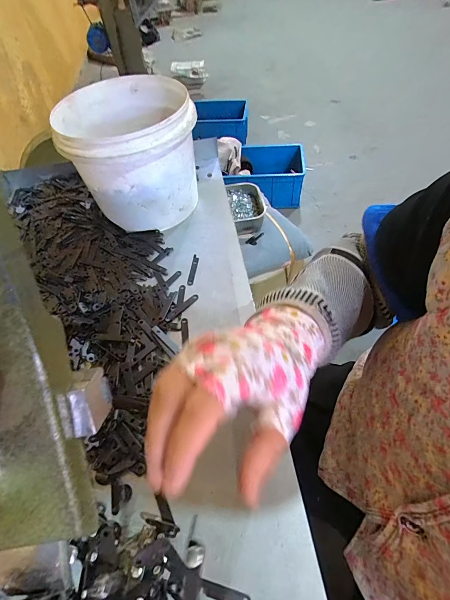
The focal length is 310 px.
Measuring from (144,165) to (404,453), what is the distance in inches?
15.99

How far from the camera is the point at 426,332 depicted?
21.5cm

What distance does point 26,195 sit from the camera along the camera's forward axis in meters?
0.572

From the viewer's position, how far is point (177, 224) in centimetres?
49.5

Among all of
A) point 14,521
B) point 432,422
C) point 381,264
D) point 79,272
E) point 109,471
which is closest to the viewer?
point 14,521

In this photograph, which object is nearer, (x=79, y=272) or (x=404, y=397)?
(x=404, y=397)

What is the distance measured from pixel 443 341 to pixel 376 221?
0.169 metres

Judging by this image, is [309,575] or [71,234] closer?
[309,575]

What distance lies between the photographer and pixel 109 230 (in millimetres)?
484

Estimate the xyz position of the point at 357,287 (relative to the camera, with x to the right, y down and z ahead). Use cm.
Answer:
(13.2, -1.3, 30.8)

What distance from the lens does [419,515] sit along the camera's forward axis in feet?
0.741

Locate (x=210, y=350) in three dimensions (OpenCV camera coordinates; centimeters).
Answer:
(-0.9, 3.2, 19.3)

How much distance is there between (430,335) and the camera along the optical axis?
0.211m

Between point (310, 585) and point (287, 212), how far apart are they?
1713mm

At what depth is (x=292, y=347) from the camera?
8.59 inches

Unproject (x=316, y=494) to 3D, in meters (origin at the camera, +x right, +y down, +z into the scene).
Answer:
(0.124, 0.263, 0.419)

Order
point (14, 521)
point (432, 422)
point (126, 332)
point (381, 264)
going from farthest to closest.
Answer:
1. point (126, 332)
2. point (381, 264)
3. point (432, 422)
4. point (14, 521)

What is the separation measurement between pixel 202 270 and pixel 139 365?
15.8cm

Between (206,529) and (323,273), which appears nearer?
(206,529)

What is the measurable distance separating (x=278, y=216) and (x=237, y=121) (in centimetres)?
150.4

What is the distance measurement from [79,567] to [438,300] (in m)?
0.331

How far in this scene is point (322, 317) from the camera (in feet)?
0.852

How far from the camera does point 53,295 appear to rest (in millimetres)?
409
